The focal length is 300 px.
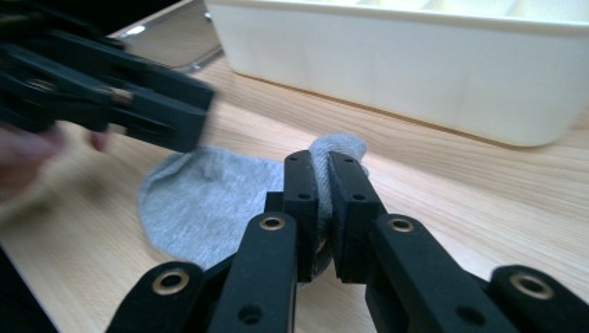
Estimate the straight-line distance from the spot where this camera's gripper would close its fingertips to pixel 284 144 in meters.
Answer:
0.11

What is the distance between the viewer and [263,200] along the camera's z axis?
17.5 cm

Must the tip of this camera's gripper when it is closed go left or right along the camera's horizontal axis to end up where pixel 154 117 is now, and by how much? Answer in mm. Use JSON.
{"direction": "left", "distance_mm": 73}

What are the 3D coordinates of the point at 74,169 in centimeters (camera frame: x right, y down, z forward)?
(-17.3, 0.3, 23.6)

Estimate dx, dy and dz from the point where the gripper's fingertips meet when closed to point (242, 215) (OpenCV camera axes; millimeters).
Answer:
(-38, 21, 58)

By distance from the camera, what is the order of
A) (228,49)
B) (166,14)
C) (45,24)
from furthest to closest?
(166,14)
(228,49)
(45,24)

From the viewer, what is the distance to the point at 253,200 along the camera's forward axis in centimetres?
17.7

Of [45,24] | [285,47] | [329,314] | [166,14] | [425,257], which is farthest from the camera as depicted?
[166,14]

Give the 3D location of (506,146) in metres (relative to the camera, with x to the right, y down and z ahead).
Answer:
(0.130, -0.012, 0.184)

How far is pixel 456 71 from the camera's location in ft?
0.55

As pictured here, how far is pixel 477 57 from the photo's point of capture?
0.16 meters

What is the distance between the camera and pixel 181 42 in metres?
0.38

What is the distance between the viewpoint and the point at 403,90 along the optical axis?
0.20 metres

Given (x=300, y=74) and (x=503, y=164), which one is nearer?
(x=503, y=164)

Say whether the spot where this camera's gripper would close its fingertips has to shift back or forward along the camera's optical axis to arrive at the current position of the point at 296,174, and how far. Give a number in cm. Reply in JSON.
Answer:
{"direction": "back", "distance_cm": 2.5}

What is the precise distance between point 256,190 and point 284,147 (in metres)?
0.05

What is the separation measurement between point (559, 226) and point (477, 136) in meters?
0.07

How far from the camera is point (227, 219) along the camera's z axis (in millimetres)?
171

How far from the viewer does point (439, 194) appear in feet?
0.55

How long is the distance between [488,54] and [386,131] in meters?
0.07

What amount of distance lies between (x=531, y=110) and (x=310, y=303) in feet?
0.50

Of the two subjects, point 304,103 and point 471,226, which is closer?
point 471,226

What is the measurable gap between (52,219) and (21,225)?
0.02 meters

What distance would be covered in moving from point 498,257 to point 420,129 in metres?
0.10

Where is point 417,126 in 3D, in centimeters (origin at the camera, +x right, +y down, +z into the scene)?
(8.6, -2.7, 20.9)

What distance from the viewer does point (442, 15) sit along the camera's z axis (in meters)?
0.15

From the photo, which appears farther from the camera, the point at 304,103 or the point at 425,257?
the point at 304,103
